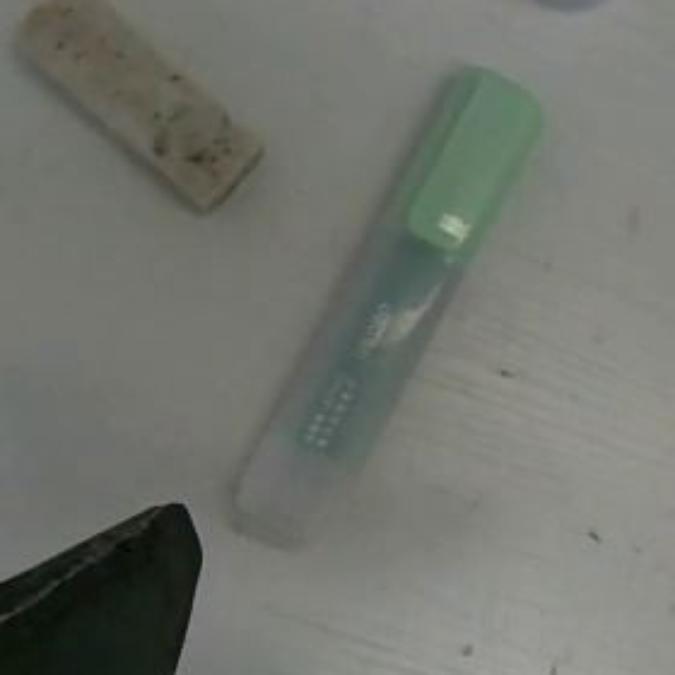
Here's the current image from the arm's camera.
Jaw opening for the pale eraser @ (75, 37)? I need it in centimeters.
around 1.9 centimeters
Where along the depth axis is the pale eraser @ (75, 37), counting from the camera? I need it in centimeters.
around 20.2 centimeters
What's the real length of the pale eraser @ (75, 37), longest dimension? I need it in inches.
around 2.2 inches
